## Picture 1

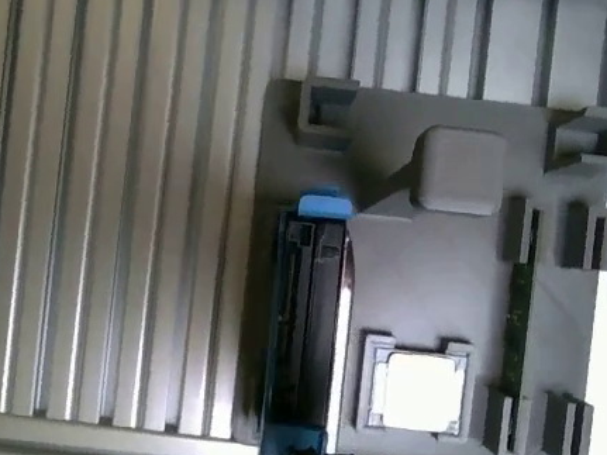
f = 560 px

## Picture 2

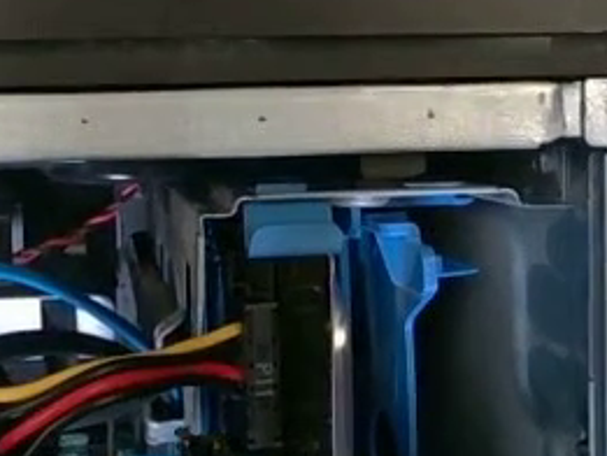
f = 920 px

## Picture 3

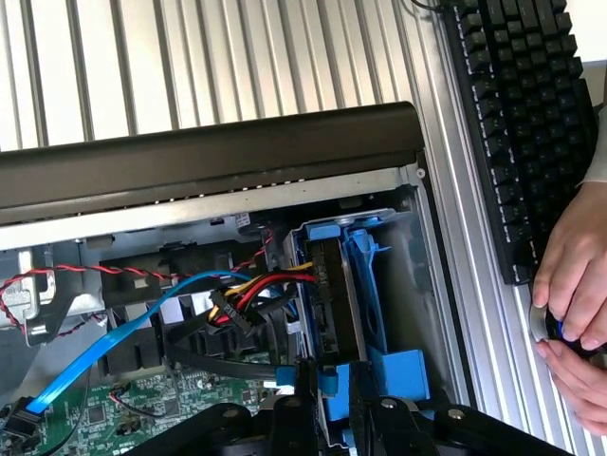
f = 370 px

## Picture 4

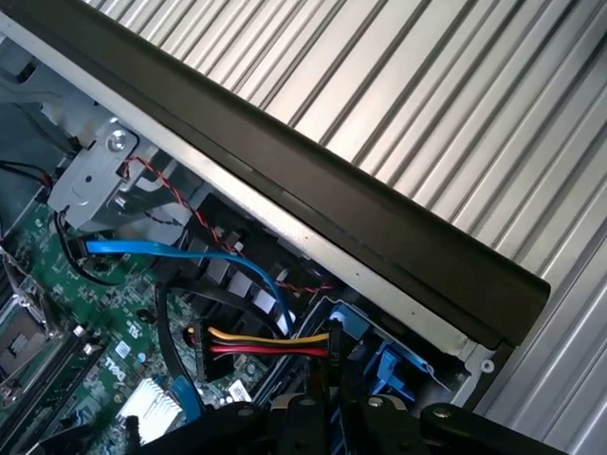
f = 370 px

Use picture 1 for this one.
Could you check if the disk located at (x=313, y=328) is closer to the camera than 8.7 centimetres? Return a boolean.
false
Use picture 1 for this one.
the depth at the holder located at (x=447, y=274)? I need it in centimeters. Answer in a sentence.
The holder located at (x=447, y=274) lies at roughly 33 centimetres from the camera.
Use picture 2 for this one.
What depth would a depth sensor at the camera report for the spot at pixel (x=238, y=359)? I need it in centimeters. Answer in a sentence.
Relative to the camera, the spot at pixel (x=238, y=359) sits at a depth of 16 centimetres.
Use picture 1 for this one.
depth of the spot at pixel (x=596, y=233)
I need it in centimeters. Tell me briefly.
The spot at pixel (x=596, y=233) sits 31 centimetres from the camera.
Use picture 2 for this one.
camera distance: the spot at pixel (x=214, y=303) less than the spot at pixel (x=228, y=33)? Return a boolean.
false
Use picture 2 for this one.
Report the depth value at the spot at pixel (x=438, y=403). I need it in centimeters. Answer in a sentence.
The distance from the camera to the spot at pixel (x=438, y=403) is 21 centimetres.
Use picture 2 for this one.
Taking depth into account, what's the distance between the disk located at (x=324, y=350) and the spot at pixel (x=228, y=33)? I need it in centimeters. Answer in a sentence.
As the crow flies, the disk located at (x=324, y=350) to the spot at pixel (x=228, y=33) is 6 centimetres.
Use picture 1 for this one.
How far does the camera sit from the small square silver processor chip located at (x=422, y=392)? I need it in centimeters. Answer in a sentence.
The camera is separated from the small square silver processor chip located at (x=422, y=392) by 31 centimetres.
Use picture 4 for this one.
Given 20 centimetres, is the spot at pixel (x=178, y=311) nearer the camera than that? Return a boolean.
false
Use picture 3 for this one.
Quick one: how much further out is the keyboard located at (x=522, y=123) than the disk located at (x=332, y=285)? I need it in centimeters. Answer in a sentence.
Subtracting the depth of the disk located at (x=332, y=285) from that of the keyboard located at (x=522, y=123) gives 16 centimetres.
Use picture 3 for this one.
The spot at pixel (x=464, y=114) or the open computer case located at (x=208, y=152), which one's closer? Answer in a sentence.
The nearer to the camera, of the open computer case located at (x=208, y=152) and the spot at pixel (x=464, y=114), is the open computer case located at (x=208, y=152).
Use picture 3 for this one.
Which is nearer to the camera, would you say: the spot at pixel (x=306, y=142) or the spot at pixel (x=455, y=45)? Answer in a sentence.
Of the two, the spot at pixel (x=306, y=142) and the spot at pixel (x=455, y=45), the one nearest the camera is the spot at pixel (x=306, y=142).
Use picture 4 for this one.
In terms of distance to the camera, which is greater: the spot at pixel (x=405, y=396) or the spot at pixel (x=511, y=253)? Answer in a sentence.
Seen from the camera, of the spot at pixel (x=405, y=396) and the spot at pixel (x=511, y=253) the further one is the spot at pixel (x=511, y=253).
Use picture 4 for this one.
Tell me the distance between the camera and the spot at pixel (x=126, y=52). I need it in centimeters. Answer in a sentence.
The spot at pixel (x=126, y=52) is at a depth of 22 centimetres.
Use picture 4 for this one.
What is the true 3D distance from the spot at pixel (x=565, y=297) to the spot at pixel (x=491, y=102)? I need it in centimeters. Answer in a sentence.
distance from the spot at pixel (x=565, y=297) to the spot at pixel (x=491, y=102) is roughly 18 centimetres
